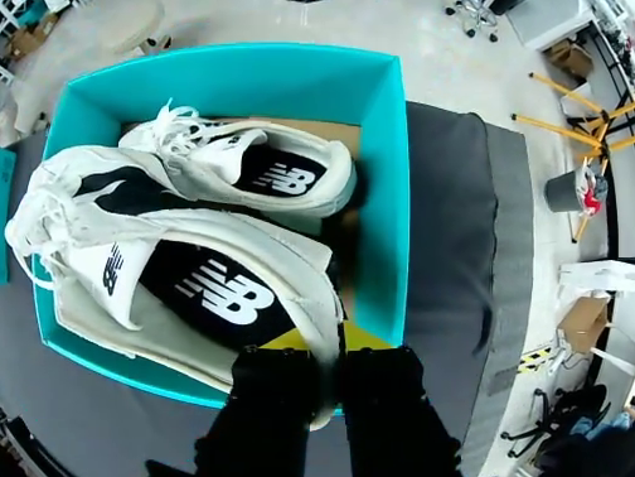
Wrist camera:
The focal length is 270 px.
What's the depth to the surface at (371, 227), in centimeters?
25.8 centimeters.
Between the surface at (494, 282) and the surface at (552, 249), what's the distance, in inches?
57.9 inches.
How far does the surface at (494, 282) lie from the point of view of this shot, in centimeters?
33.0 centimeters.
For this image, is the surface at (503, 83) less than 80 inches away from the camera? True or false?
True.
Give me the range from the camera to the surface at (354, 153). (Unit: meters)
0.311 meters.
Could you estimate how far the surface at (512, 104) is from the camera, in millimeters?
1181 millimeters.
